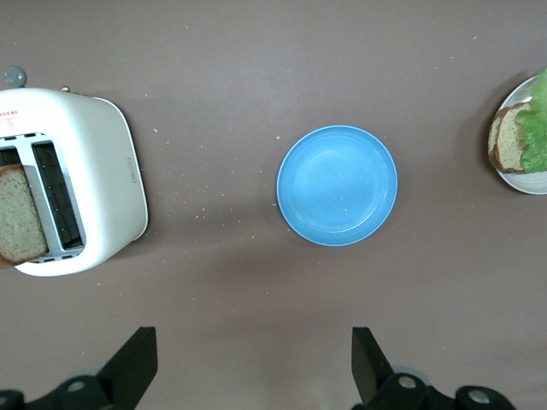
For the slice at (23, 243), what's the left/right correction for the gripper, in inches? Answer: left by 10.6
Distance the end effector must still advance to come level with the toaster at (71, 141), in inches? Leave out the unit. Answer: 8.6
Tell me how much farther the gripper must advance to line up with the blue plate at (337, 178). Measure in inches. Leave out the unit. Answer: 15.6
